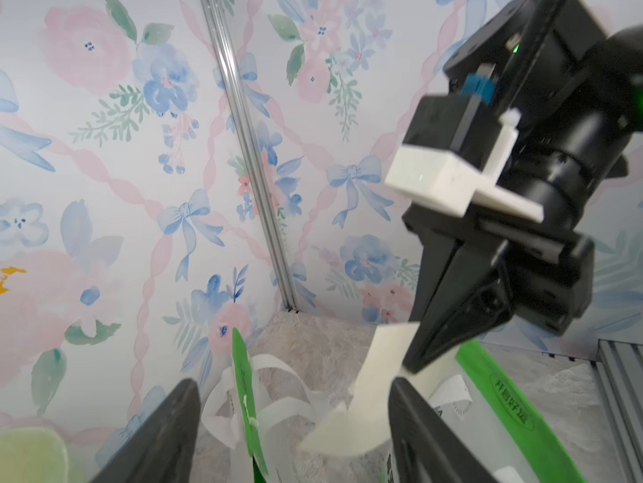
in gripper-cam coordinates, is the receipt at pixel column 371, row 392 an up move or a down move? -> Head down to aim at the receipt at pixel column 371, row 392.
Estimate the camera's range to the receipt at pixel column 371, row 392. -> Around 172 mm.
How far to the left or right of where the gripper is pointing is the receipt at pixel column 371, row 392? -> Probably 44 mm right.
